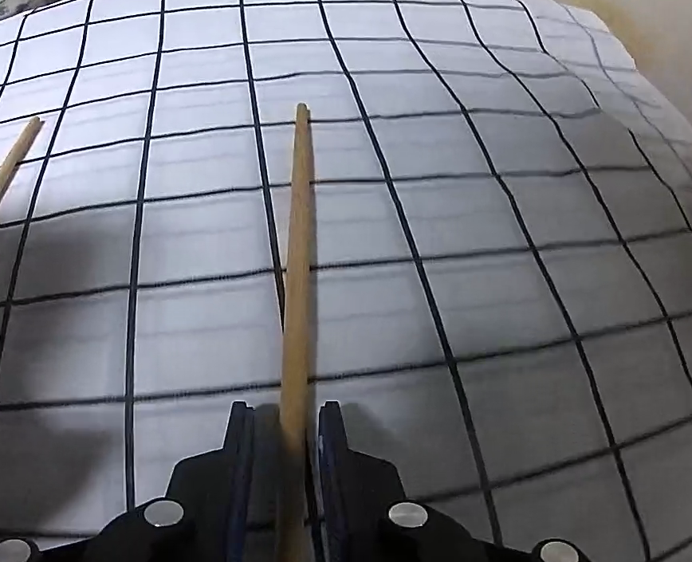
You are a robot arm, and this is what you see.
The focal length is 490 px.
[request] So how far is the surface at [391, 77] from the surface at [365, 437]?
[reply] ~17.7 cm
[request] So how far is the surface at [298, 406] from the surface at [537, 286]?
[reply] ~9.3 cm
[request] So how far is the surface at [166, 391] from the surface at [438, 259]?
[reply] ~9.8 cm
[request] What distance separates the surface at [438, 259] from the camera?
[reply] ~16.6 cm
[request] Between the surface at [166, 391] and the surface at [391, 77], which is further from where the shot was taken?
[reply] the surface at [391, 77]
